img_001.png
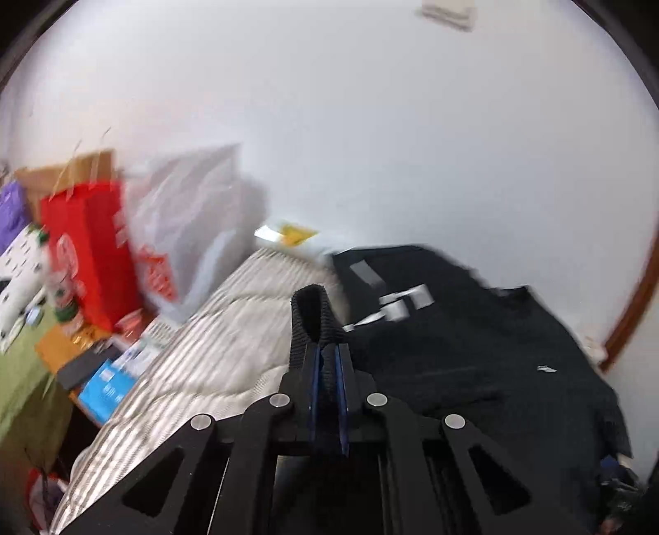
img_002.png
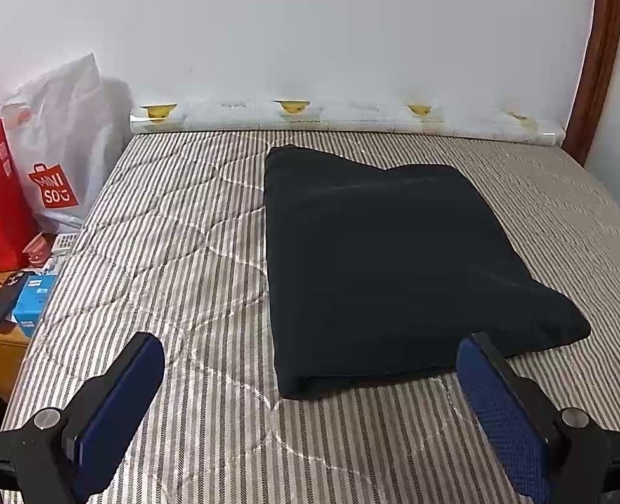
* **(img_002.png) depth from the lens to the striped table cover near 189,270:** 41 centimeters
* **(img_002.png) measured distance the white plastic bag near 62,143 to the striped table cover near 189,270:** 38 centimeters
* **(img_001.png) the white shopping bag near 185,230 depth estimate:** 34 centimeters
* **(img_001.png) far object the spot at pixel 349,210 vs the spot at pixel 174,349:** The spot at pixel 349,210
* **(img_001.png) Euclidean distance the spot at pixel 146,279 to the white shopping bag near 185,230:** 15 centimeters
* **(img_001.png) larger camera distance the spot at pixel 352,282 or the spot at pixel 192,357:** The spot at pixel 352,282
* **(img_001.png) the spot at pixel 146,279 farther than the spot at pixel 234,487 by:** 34 centimeters
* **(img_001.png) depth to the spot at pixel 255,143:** 38 centimeters
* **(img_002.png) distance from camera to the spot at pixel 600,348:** 34 centimeters
